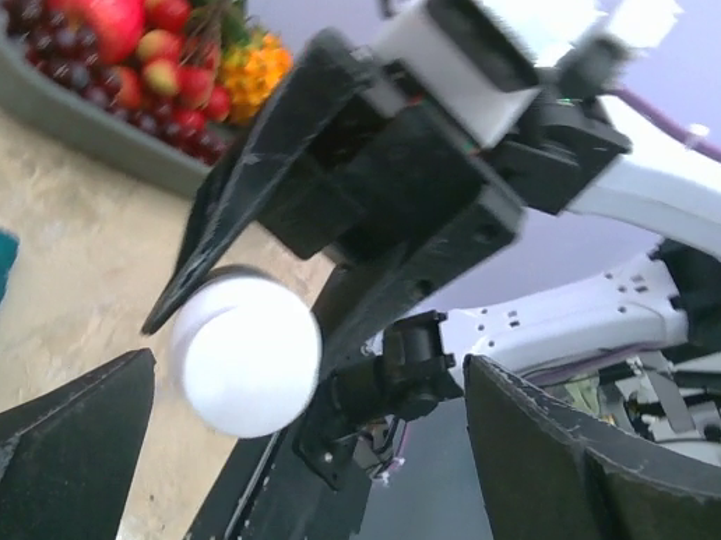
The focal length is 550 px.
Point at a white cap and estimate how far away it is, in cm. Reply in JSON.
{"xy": [245, 334], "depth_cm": 15.5}
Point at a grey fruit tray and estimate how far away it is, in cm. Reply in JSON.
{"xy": [14, 85], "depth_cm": 38.1}
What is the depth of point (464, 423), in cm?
81.9
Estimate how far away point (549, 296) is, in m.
0.478
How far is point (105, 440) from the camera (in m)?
0.115
